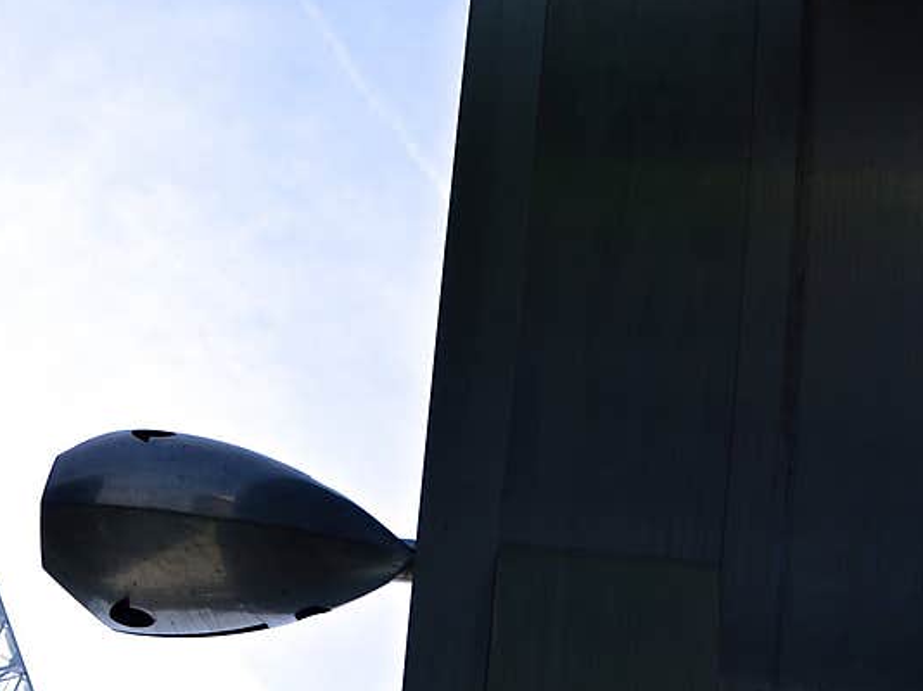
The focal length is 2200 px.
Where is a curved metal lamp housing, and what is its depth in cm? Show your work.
Location: (204, 538)
Edge pixels: (42, 513), (408, 565)
Span in pixels = √((408 − 42)² + (565 − 513)²) = 370 px
Real span ≈ 75.0 cm
Depth = focal length × real span ÷ span in pixels = 2200 × 75.0 ÷ 370 = 445.9 cm
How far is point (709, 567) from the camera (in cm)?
354.0
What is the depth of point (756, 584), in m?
3.543
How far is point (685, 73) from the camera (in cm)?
388.8
